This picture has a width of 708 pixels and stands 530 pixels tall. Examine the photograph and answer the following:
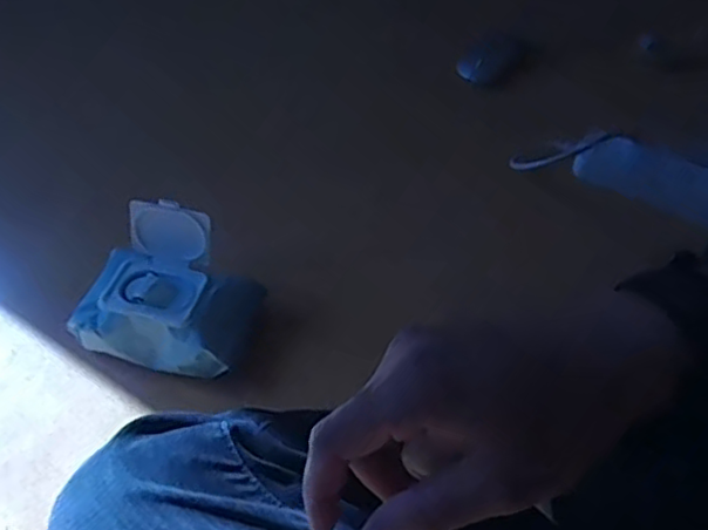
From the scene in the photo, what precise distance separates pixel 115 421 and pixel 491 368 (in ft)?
1.663

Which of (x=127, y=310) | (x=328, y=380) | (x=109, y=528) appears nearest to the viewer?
(x=109, y=528)

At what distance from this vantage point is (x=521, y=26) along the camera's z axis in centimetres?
117.6

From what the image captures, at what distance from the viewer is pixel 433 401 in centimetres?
27.8

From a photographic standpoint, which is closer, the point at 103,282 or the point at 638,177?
the point at 103,282

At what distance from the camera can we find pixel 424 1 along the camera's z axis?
124.0 centimetres

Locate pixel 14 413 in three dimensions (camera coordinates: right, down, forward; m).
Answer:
(-0.326, 0.143, 0.708)

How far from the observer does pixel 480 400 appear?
279mm

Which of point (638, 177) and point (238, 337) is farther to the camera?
point (638, 177)

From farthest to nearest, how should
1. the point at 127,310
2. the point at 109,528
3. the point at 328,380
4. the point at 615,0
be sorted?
the point at 615,0 > the point at 328,380 > the point at 127,310 > the point at 109,528

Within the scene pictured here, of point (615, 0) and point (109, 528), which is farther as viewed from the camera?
point (615, 0)

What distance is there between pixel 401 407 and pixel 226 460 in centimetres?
19.5

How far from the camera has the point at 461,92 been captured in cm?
96.0

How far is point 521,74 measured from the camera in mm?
954

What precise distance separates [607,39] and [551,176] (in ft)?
1.193

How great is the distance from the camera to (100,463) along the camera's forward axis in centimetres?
43.8

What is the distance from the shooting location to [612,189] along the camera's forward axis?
2.745 feet

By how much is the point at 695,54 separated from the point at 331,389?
27.82 inches

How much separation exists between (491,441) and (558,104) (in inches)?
29.29

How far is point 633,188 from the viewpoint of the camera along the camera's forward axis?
0.826m

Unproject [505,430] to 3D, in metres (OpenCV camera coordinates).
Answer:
(0.057, 0.063, 0.278)

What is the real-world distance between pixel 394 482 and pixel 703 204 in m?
0.638

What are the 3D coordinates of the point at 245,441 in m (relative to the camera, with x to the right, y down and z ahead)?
(-0.066, 0.107, 0.448)
